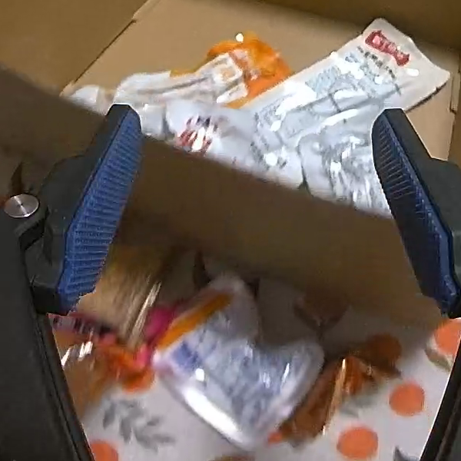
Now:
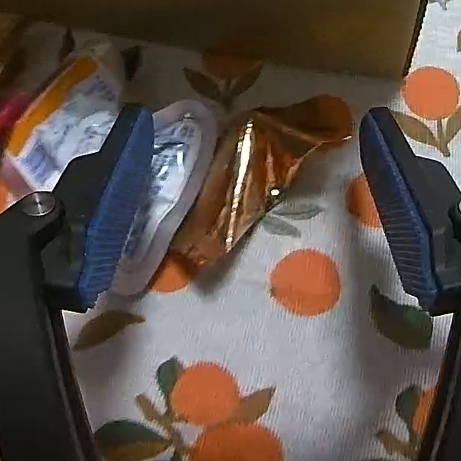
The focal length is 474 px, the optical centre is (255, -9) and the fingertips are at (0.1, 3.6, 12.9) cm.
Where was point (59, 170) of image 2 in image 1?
[205, 371]
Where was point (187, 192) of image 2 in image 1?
[297, 394]
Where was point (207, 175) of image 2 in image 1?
[312, 388]
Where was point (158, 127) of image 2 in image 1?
[283, 355]
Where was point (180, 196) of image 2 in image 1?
[291, 394]
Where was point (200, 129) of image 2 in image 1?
[310, 358]
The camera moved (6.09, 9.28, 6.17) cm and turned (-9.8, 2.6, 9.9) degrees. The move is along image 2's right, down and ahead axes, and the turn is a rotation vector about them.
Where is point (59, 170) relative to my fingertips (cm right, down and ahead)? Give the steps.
In image 1: (205, 371)
Lens distortion: too large to triangulate
Depth by eye ≈ 13.6 cm
Right of the camera ≈ -6.3 cm
Down from the camera ≈ 5.8 cm
Offset = (right, down, depth) − fingertips = (-6.3, 5.8, 13.6) − (0.1, 3.6, 12.9) = (-6.4, 2.2, 0.7) cm
Between the fingers? no
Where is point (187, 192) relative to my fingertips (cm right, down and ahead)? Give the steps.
In image 1: (297, 394)
Lens distortion: too large to triangulate
Depth by eye ≈ 12.6 cm
Right of the camera ≈ -2.0 cm
Down from the camera ≈ 5.7 cm
Offset = (right, down, depth) − fingertips = (-2.0, 5.7, 12.6) − (0.1, 3.6, 12.9) = (-2.1, 2.1, -0.3) cm
Between the fingers? no
